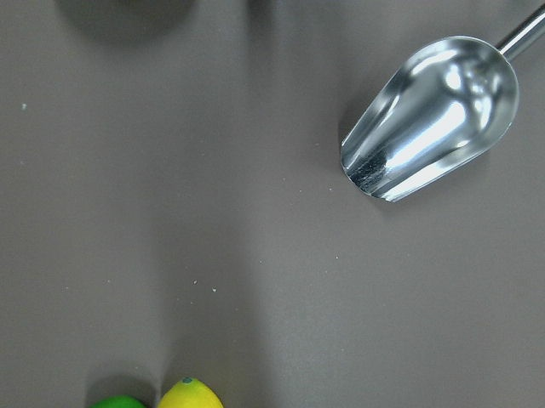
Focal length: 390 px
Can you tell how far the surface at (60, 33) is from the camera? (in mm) 360 mm
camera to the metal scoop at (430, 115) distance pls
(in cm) 32.5 cm
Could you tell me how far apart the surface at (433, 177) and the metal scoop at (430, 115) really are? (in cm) 5.2 cm
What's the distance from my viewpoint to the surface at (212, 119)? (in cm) 35.8 cm
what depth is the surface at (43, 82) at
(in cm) 36.3 cm
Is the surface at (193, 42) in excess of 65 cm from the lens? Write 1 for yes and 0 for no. 0
